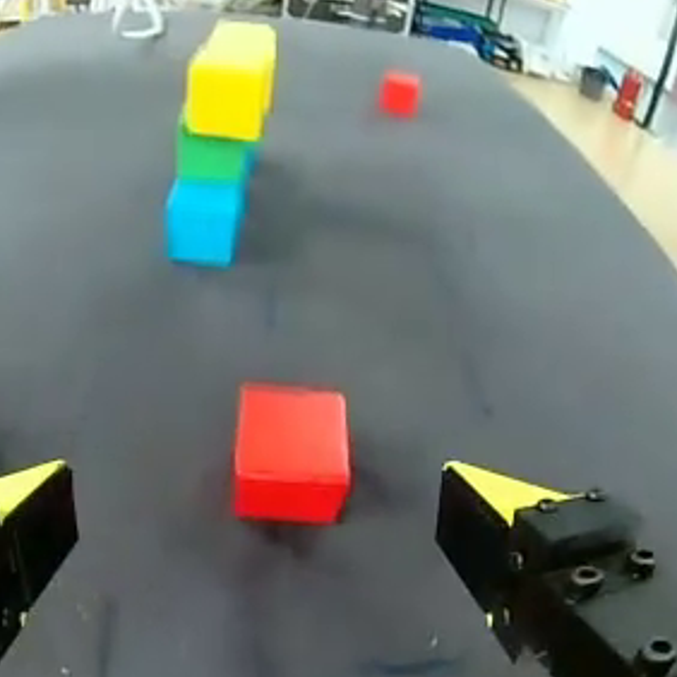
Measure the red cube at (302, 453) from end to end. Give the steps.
Real size ≈ 2.9 cm
Endpoints: (236, 453), (349, 453)
Size in the image = 349 - 236 = 113 px
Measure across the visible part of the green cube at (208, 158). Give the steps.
Real size ≈ 3.1 cm
Endpoints: (178, 149), (245, 170)
Size in the image = √((245 - 178)² + (170 - 149)²) = 70 px
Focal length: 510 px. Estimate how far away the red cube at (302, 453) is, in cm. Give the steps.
Depth = focal length · real size / size in the image = 510 · 2.9 / 113 = 13.1 cm
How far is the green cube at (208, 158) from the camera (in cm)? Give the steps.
Depth = focal length · real size / size in the image = 510 · 3.1 / 70 = 22.6 cm
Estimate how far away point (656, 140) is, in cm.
314.7
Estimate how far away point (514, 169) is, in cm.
35.7
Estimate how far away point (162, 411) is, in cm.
16.9
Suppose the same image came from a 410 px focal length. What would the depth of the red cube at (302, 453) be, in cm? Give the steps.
Depth = focal length · real size / size in the image = 410 · 2.9 / 113 = 10.5 cm
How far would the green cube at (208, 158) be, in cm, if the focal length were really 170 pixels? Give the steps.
Depth = focal length · real size / size in the image = 170 · 3.1 / 70 = 7.5 cm
